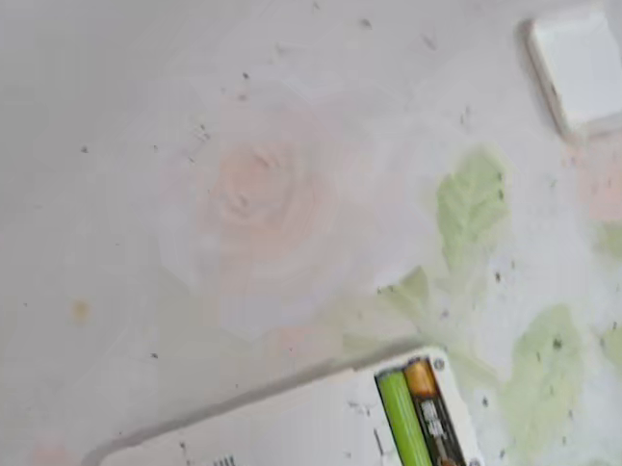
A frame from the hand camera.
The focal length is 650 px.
Taking the lime green battery as the fixed target, in which direction, right or left, must the small white battery cover at [589, 90] travel within the frame?
left
In the image, to move the small white battery cover at [589, 90] to the lime green battery, is the direction down or up?
down
